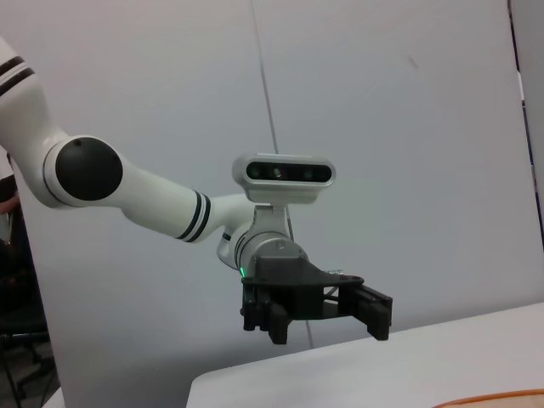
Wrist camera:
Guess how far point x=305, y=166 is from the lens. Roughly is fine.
501 mm
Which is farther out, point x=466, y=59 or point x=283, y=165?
point x=466, y=59
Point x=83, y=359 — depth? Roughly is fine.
822 mm
